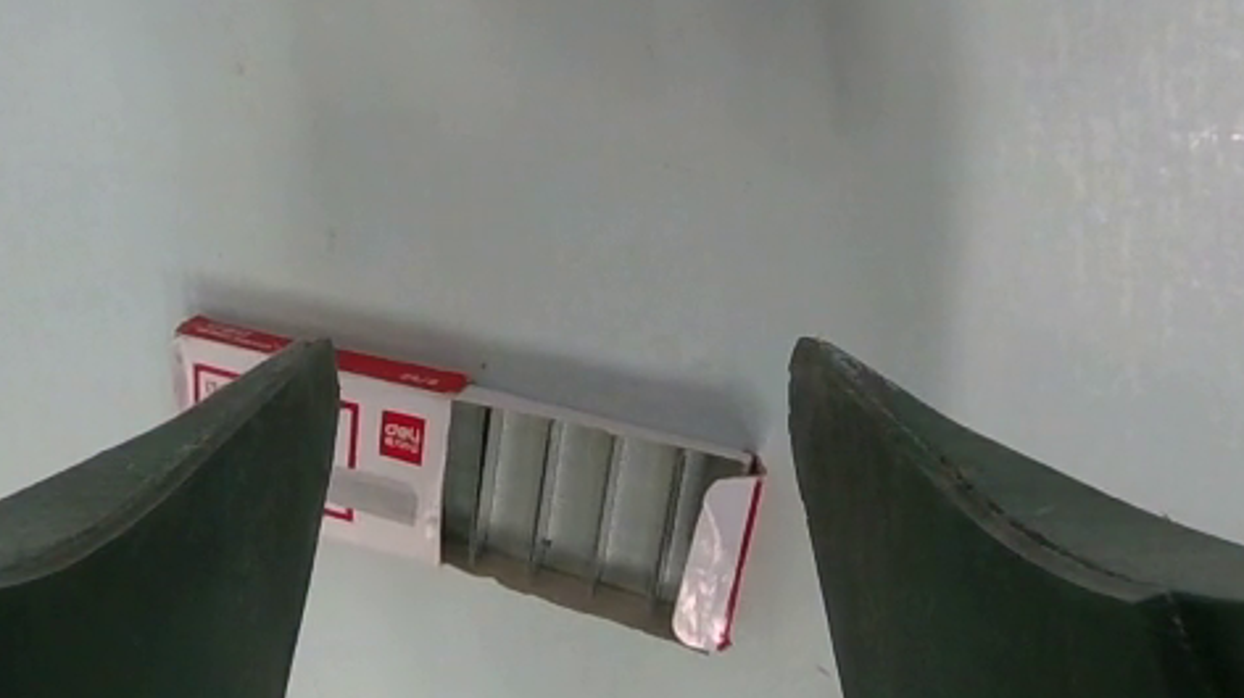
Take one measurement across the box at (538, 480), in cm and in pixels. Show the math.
True size ≈ 3.9 cm
Opposite edges: (509, 587), (559, 409)
Size in pixels = √((559 − 509)² + (587 − 409)²) = 185 px
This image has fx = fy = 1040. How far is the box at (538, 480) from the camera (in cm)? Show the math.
Depth = focal length × true size / size in pixels = 1040 × 3.9 / 185 = 21.9 cm
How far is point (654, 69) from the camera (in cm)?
18.7
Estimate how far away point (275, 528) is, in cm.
11.9
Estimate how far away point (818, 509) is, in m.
0.133
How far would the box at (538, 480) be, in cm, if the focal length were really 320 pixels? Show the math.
Depth = focal length × true size / size in pixels = 320 × 3.9 / 185 = 6.7 cm
